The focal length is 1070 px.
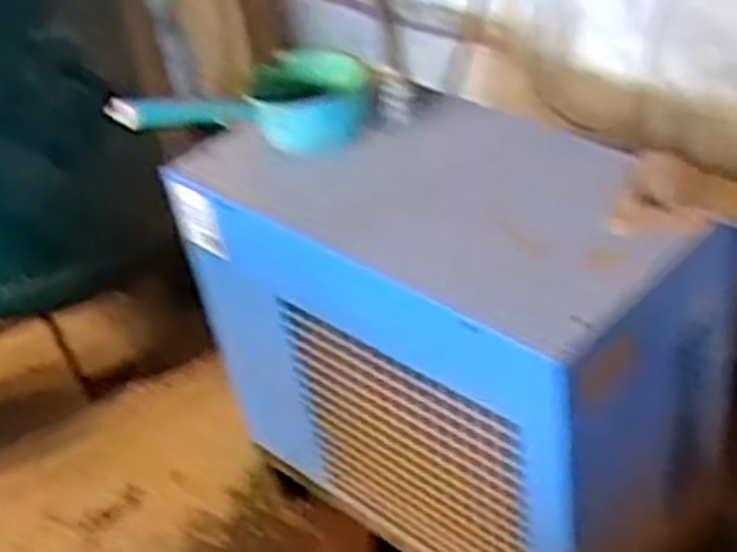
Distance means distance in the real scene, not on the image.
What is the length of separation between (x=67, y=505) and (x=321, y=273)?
0.85m

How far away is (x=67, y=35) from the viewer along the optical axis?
184.8 centimetres

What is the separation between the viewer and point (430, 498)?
1503 millimetres

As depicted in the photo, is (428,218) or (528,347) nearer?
(528,347)

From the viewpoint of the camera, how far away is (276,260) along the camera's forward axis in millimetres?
1435

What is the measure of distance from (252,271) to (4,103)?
2.047 ft

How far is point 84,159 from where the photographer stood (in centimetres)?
195.4

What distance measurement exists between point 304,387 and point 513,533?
0.39 meters

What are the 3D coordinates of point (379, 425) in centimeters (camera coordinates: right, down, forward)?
(1.8, 20.9, 148.6)

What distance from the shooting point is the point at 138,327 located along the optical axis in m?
2.23

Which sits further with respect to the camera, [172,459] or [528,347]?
[172,459]

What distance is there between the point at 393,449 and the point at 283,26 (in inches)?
52.52

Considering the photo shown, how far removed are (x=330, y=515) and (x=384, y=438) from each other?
40.6cm

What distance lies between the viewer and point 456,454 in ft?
4.54

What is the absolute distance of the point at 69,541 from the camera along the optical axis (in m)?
1.90

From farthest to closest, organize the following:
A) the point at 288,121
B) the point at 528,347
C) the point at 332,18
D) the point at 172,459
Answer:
the point at 332,18 > the point at 172,459 > the point at 288,121 > the point at 528,347

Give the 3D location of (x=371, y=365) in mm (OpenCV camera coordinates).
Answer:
(6, 118, 1406)

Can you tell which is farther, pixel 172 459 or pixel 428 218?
pixel 172 459

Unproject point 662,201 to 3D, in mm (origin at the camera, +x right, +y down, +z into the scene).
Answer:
(350, -88, 1248)

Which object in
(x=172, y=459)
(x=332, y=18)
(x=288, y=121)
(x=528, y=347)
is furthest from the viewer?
(x=332, y=18)

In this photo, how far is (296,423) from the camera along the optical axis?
1.66 metres

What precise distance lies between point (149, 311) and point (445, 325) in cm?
111.2

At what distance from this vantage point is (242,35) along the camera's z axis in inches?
103.93
